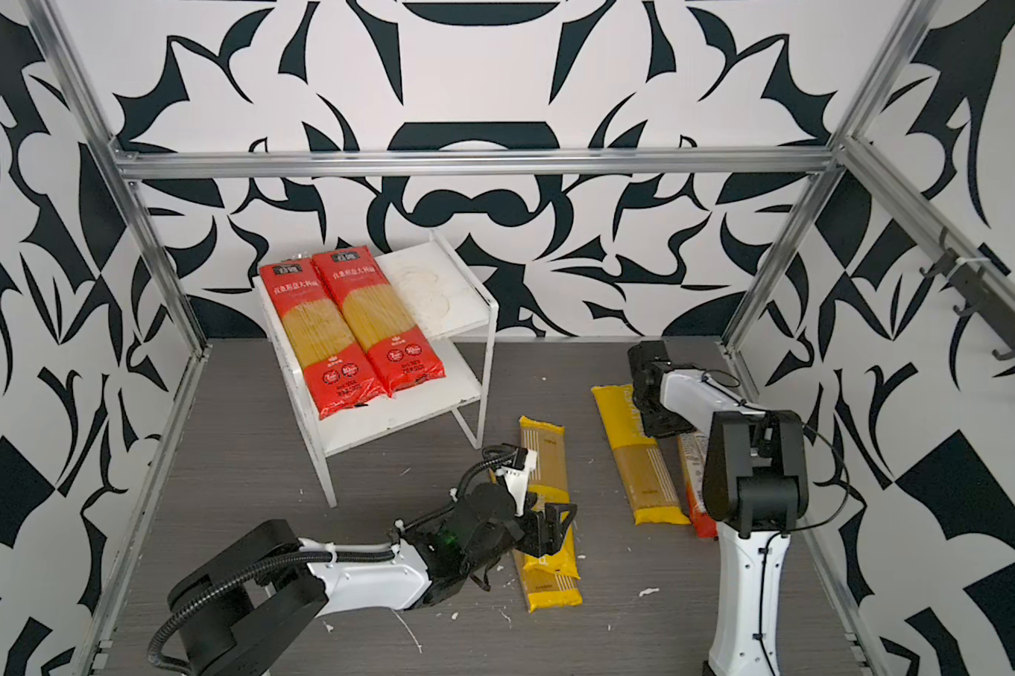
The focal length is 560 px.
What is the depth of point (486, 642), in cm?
84.5
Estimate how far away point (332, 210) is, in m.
1.048
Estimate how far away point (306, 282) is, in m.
0.810
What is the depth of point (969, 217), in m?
0.727
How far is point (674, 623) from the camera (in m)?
0.865
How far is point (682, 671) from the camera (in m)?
0.821
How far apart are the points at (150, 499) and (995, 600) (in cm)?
128.8
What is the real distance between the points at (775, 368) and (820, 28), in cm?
84.7
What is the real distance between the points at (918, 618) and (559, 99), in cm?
93.3
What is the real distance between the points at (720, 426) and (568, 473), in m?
0.403
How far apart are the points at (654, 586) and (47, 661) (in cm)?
90.6
